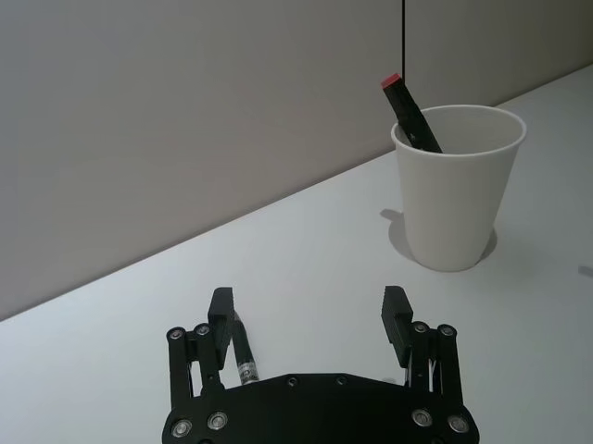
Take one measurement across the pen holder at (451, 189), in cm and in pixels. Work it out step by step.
Real size ≈ 13.1 cm
Opposite edges: (458, 105), (458, 270)
Size in the image = 270 − 105 = 165 px
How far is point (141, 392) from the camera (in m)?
0.26
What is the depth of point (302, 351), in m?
0.27
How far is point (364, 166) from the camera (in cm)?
46.5
